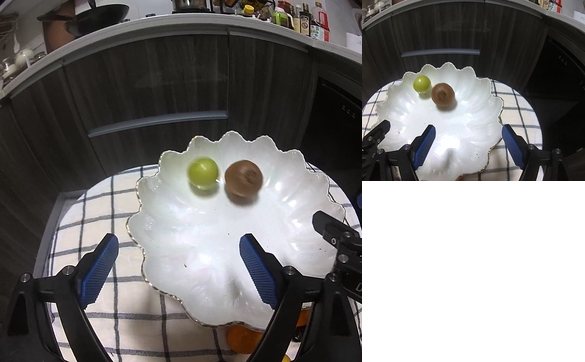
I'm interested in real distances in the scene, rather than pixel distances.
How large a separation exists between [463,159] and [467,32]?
60.4 cm

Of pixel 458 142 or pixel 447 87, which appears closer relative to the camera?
pixel 458 142

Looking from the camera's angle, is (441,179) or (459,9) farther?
(459,9)

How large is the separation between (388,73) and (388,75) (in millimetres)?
23

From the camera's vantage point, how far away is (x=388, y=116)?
0.182 meters

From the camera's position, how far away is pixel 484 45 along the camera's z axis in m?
0.596

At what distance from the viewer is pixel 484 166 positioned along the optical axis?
0.369 ft

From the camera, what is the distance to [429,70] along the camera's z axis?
270 mm

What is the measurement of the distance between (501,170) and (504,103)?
0.585ft

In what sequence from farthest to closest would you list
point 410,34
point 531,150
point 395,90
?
point 410,34 > point 395,90 > point 531,150

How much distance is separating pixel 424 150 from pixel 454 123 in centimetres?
15.2

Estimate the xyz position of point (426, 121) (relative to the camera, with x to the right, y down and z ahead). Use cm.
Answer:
(-11.2, 7.3, 22.0)

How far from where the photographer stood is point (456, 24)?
500mm

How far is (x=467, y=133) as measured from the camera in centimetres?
21.0

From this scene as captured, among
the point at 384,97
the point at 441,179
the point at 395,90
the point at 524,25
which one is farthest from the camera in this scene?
the point at 524,25

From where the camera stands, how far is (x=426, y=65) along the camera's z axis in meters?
0.264

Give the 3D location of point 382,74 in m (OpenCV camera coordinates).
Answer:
(-0.905, -0.187, 0.719)

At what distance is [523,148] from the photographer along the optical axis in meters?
0.068

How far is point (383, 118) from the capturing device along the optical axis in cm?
16.7

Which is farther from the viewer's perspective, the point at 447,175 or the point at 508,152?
the point at 508,152

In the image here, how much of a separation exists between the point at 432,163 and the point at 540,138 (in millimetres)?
266

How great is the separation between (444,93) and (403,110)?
5.20 inches

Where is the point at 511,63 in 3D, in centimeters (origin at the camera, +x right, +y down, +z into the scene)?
(26.8, -19.2, 68.2)
